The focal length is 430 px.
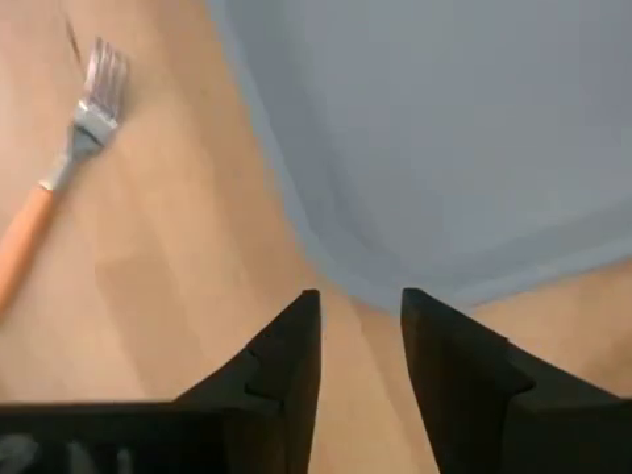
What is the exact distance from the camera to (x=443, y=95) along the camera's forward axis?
0.707 feet

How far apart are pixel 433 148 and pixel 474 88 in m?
0.035

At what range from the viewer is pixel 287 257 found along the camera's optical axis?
0.784 feet

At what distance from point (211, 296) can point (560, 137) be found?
20.4 cm

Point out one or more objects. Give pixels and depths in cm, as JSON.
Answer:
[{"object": "fork", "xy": [16, 245], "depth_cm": 26.2}]

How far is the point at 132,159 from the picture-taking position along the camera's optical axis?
246mm

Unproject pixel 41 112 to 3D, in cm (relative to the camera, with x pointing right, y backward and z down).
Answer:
(-15.9, -25.0, -7.2)

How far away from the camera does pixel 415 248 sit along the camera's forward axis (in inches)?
8.96

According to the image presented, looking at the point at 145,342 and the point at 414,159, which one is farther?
the point at 145,342

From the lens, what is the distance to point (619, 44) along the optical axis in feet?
0.658

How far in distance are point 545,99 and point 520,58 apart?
24 mm

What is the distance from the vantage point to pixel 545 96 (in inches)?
8.21

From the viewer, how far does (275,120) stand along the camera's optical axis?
0.695ft

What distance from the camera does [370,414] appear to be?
0.798 feet

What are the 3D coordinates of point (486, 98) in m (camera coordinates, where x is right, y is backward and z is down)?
(0.085, -0.213, -0.070)

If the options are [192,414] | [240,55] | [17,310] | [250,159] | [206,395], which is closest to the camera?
[192,414]

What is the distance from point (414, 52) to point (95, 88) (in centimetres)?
17.6

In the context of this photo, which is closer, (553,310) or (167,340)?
(553,310)
